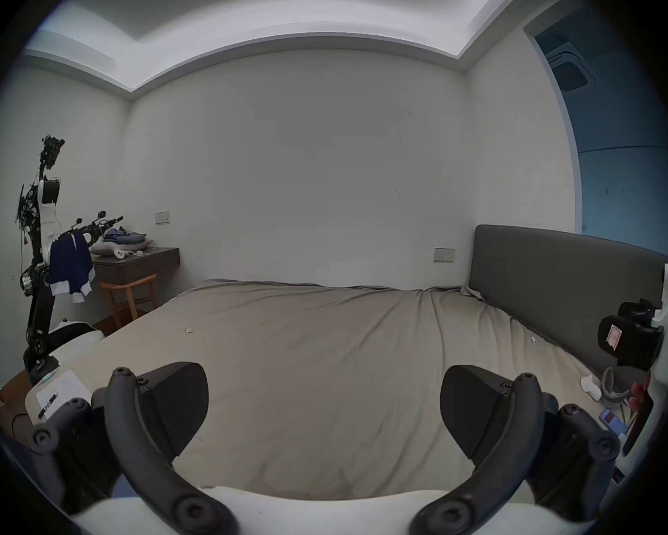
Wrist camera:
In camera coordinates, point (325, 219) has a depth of 1.3m.
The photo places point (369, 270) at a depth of 1.4m.
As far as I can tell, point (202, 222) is 1.3m from the camera.
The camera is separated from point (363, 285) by 1.4m.
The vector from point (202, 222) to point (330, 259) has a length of 1.0m.
